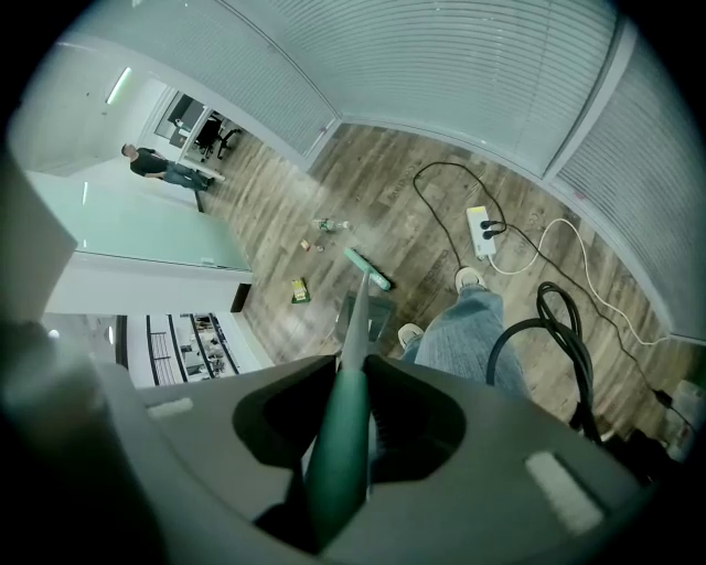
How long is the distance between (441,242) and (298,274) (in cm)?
78.9

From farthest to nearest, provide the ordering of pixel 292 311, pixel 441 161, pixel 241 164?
pixel 241 164
pixel 292 311
pixel 441 161

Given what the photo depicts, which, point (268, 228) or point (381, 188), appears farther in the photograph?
point (268, 228)

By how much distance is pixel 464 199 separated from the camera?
59.1 cm

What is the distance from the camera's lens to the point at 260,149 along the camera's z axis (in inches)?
57.69

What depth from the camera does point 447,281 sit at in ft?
2.007

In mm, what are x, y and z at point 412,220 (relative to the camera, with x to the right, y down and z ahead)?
(260, -253, 693)

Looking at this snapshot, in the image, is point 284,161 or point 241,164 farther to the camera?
point 241,164

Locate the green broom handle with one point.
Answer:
(341, 457)

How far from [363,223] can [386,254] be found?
0.203 m

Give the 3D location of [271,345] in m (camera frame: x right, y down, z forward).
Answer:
(-0.578, 0.488, 1.066)

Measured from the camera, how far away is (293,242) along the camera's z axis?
102.2cm

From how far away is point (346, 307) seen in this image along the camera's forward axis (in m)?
0.812

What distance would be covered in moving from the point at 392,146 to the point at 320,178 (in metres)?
0.479

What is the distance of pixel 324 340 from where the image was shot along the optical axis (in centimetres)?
85.8

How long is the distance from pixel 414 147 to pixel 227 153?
331.6 centimetres

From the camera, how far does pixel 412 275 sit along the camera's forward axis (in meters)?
0.680

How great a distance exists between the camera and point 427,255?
2.148ft
